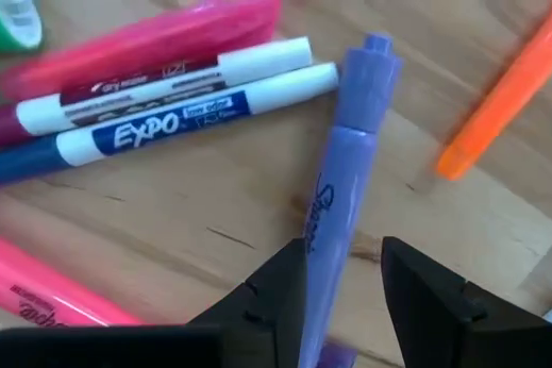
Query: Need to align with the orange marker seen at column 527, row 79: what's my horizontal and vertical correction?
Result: Jog 2.4in right and 2.0in up.
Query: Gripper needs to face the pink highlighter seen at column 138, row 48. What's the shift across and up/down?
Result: The move is 2.5in left and 2.4in up.
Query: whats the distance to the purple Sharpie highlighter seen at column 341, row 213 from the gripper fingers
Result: About 0.5in.
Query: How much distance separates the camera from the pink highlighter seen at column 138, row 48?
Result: 4.0in.
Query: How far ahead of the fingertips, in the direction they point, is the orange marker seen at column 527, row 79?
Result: The orange marker seen at column 527, row 79 is 1.0in ahead.
